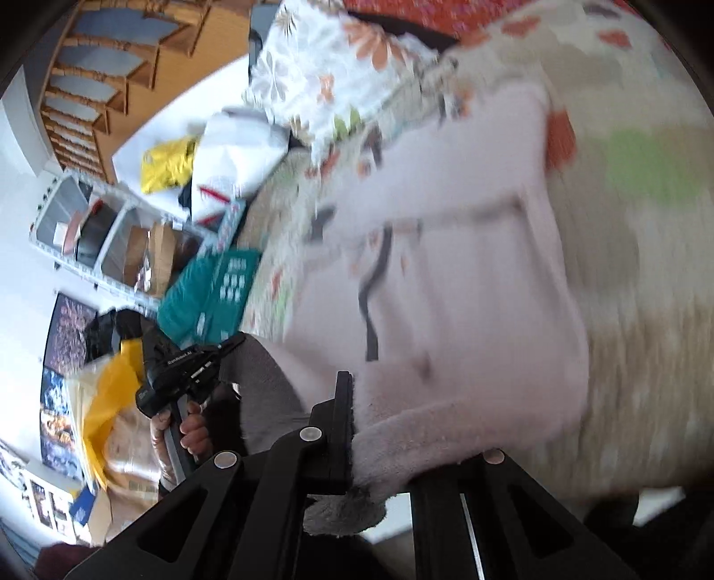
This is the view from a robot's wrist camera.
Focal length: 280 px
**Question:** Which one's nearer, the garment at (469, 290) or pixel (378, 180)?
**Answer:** garment at (469, 290)

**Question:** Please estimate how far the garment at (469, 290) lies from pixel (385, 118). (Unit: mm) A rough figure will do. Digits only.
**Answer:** 459

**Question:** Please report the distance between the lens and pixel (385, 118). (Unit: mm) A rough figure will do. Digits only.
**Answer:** 458

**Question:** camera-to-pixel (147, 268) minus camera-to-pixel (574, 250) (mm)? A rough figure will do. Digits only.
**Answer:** 876

